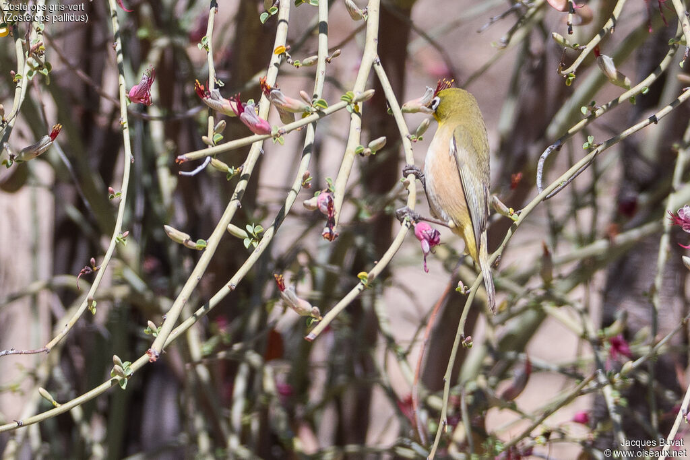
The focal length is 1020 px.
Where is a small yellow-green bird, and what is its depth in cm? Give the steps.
Position in the image: (461, 174)
Edges: (447, 81), (494, 312)
Size in pixels = sqrt((494 - 447)^2 + (312 - 81)^2) = 236 px
Real size: about 10.8 cm
Depth = focal length * real size / size in pixels = 1020 * 10.8 / 236 = 46.7 cm
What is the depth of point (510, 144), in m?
0.587
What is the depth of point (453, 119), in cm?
48.7
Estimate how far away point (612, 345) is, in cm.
52.6
